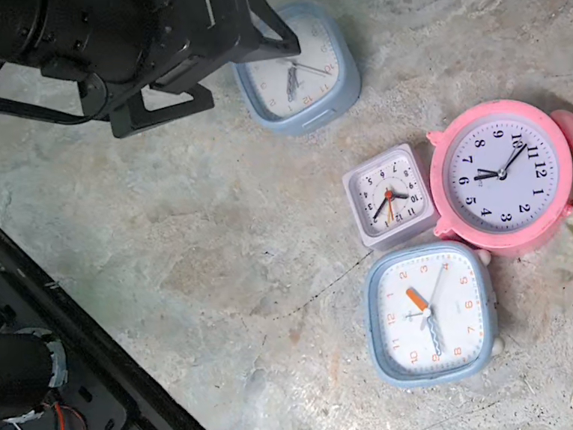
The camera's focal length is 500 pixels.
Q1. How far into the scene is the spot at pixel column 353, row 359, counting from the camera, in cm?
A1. around 40.8 centimeters

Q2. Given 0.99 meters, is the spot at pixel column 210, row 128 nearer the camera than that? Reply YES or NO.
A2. YES

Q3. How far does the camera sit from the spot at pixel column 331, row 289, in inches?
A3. around 16.9 inches

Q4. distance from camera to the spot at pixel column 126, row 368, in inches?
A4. around 20.2 inches

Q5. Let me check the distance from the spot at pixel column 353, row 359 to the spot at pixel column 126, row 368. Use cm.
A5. around 20.8 centimeters

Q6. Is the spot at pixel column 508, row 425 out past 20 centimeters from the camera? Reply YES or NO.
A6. YES

